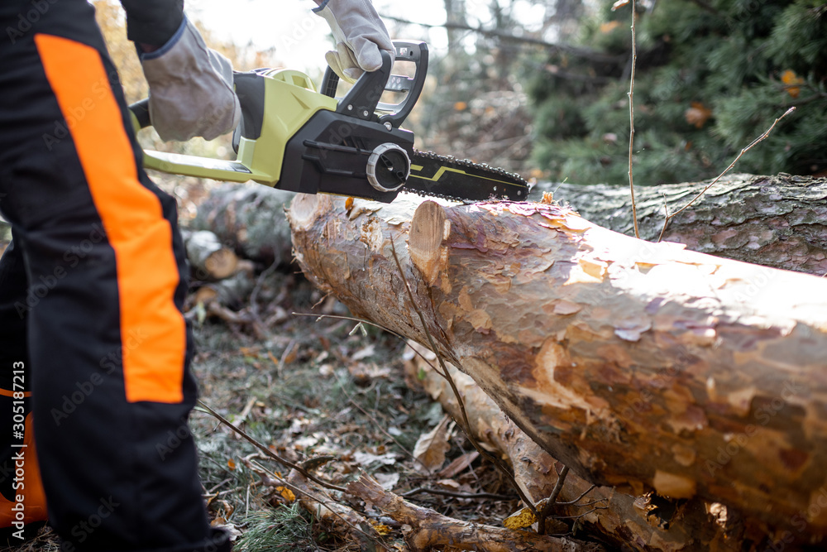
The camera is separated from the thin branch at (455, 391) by 0.779 m.
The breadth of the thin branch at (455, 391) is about 0.007 m.
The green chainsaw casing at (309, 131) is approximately 0.181 m in width.
